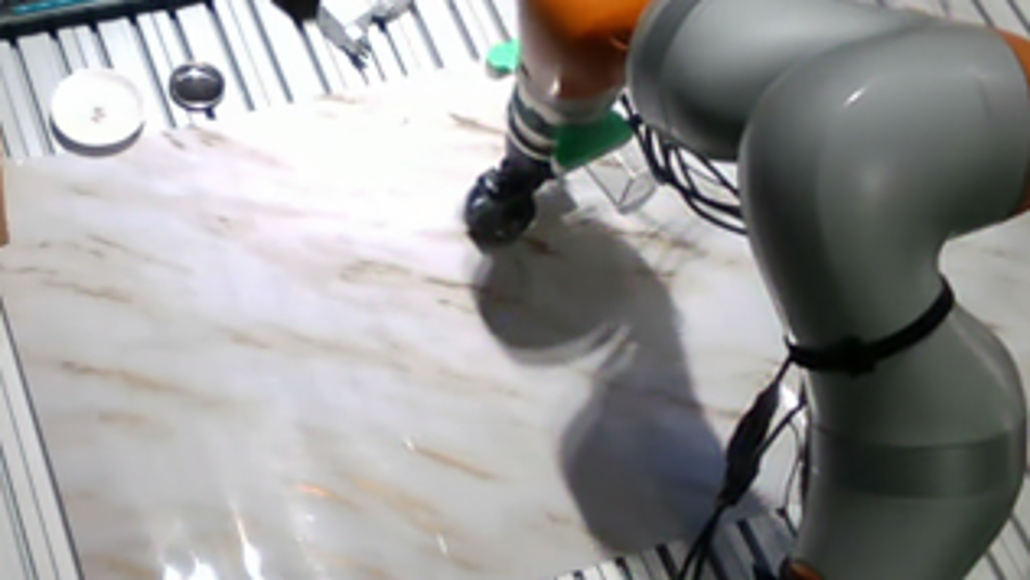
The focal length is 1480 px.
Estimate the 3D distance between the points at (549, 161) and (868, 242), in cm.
60.5
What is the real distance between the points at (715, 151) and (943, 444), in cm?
27.5
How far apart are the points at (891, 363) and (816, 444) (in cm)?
9.3
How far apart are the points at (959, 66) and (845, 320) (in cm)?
16.2
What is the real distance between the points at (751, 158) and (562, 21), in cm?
34.3
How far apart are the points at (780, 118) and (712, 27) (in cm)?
17.2
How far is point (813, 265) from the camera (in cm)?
88.3
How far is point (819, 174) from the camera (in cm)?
85.7
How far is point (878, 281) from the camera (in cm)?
87.5
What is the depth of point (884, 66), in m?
0.866
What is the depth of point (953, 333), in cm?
89.7
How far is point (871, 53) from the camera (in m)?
0.882
